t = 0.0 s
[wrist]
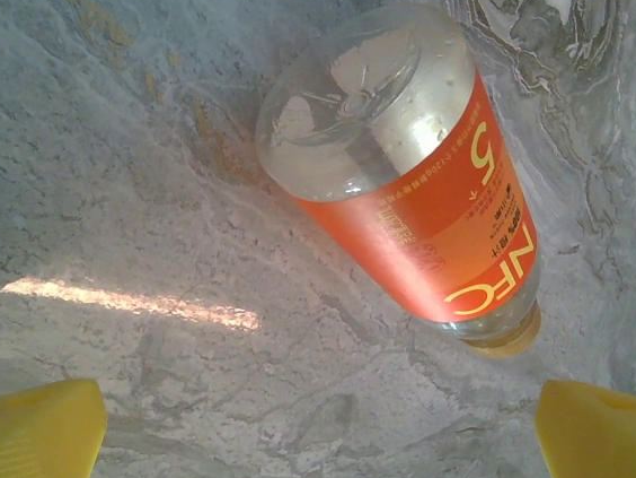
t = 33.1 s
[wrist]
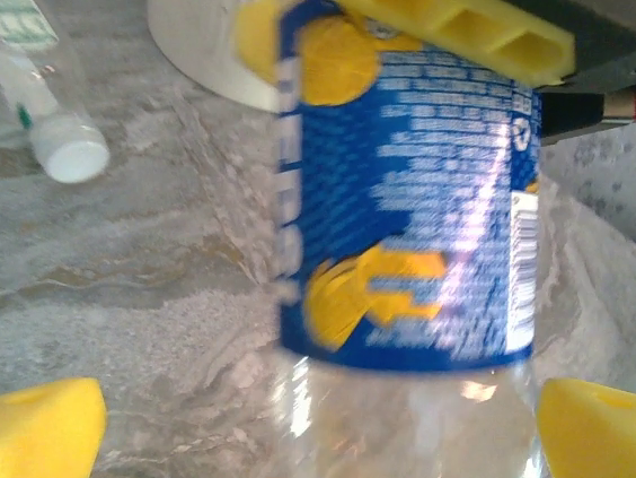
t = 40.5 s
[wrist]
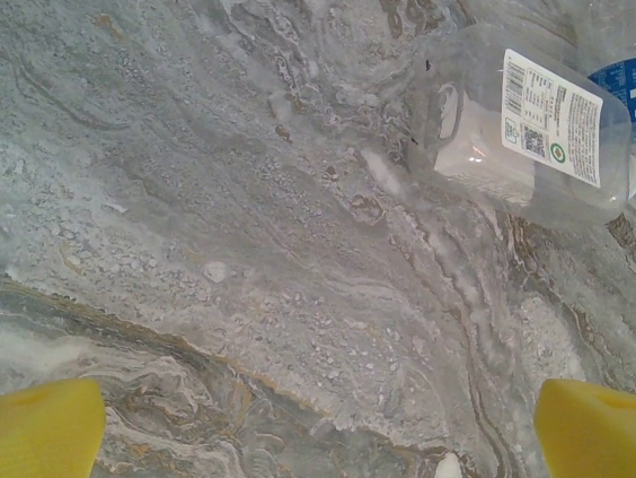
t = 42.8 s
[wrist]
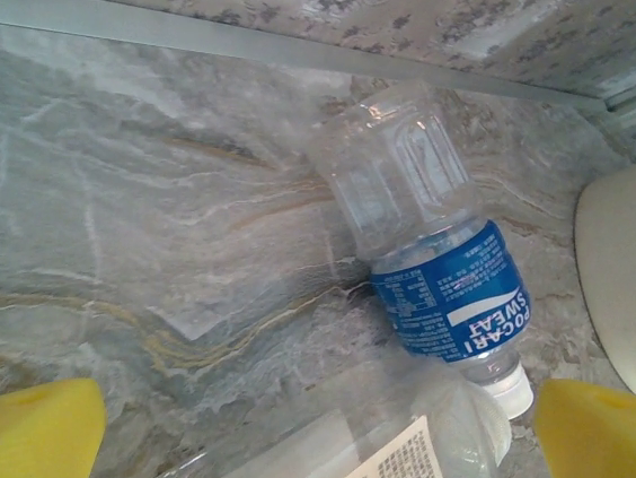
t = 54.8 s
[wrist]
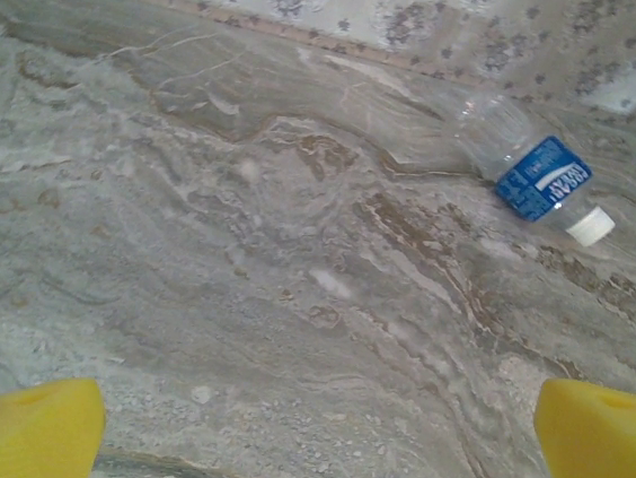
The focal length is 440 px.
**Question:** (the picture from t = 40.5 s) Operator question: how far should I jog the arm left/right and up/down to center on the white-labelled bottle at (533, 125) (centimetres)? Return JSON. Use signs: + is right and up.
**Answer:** {"right_cm": 12.1, "up_cm": 2.2}

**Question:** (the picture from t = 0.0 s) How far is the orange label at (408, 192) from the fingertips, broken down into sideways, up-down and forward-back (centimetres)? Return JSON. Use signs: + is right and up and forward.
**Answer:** {"right_cm": 2.2, "up_cm": 3.5, "forward_cm": 3.4}

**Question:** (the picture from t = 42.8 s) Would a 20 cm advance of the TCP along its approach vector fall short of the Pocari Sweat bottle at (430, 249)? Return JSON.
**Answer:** {"result": false}

